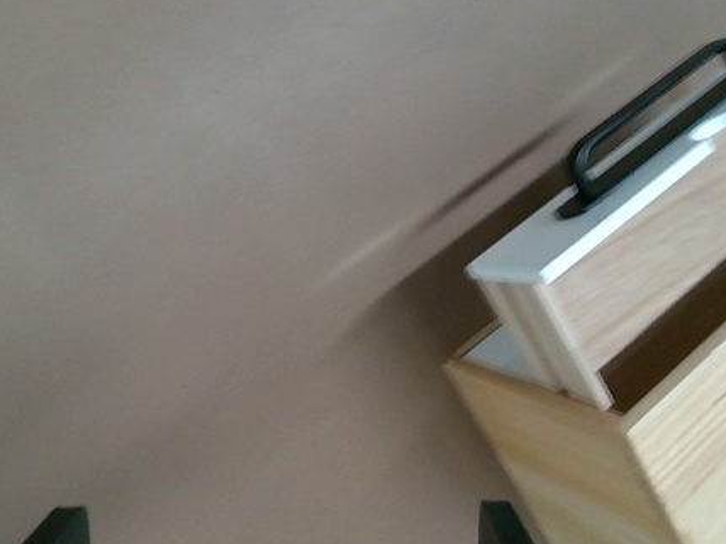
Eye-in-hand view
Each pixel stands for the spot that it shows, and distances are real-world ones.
The spot at column 550, row 510 lies at a distance from the spot at column 642, row 536 of about 123 millimetres.
Relative to the camera, the spot at column 626, row 238 sits at a depth of 472 millimetres.
As for the spot at column 550, row 510 and the spot at column 675, row 495, the farther away is the spot at column 550, row 510.
As far as I can tell, the spot at column 133, row 87 is 443 millimetres from the camera.
The real-world distance between the spot at column 626, row 238 and the spot at column 133, row 87 is approximately 360 millimetres.
